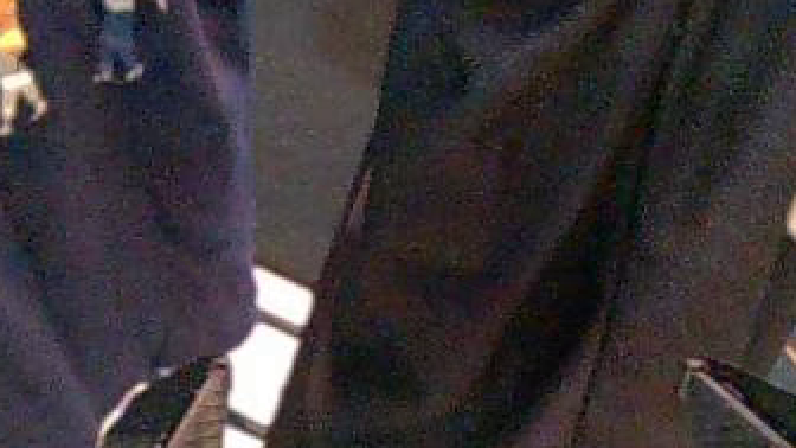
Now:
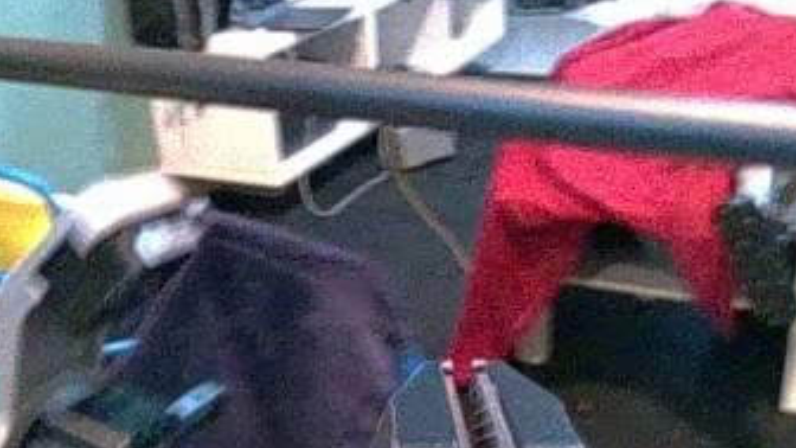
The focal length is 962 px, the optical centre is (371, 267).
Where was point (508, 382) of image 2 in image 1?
on the gripper
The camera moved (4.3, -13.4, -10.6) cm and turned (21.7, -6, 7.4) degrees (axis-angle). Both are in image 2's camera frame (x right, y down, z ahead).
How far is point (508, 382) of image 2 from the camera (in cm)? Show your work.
Same point in image 1: it moves with the camera, so can't triangulate
Estimated depth ≈ 9.9 cm
